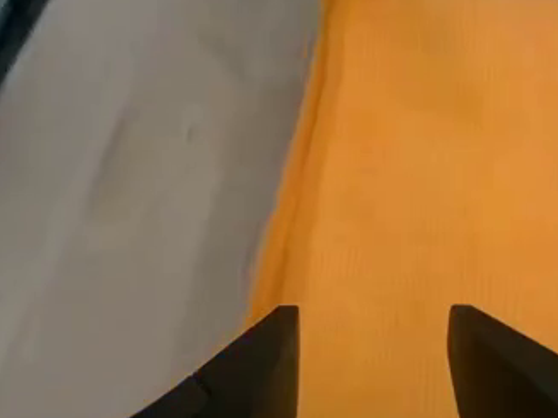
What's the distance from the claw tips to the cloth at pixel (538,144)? 4 in
